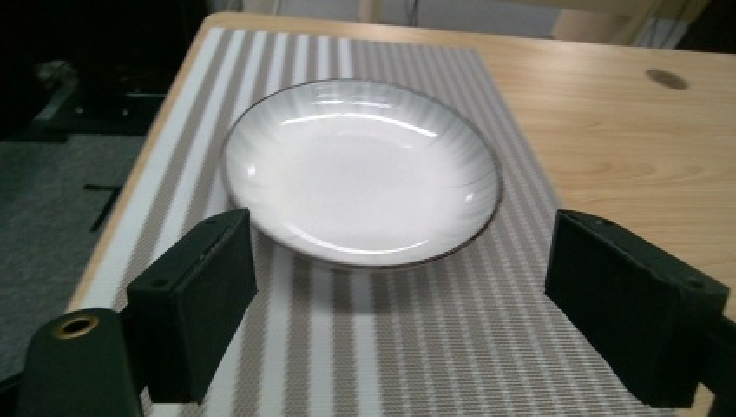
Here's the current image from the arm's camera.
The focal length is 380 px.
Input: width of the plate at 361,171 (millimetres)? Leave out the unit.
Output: 174
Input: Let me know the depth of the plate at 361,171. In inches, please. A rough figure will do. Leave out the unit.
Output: 11
